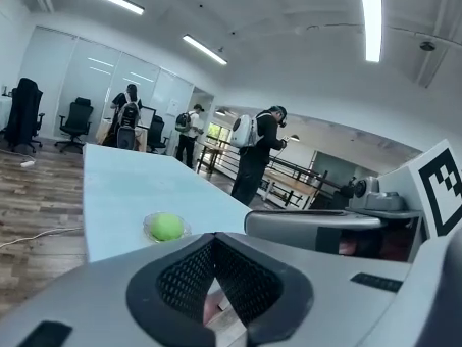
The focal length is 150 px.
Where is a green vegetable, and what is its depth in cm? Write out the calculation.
Location: (165, 228)
Edge pixels: (150, 227), (183, 227)
Apparent span = 183 - 150 = 33 px
Actual span ≈ 10.1 cm
Depth = focal length × actual span / apparent span = 150 × 10.1 / 33 = 45.9 cm
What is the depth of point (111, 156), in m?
0.940
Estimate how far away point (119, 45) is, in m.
2.815
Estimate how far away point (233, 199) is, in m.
0.932
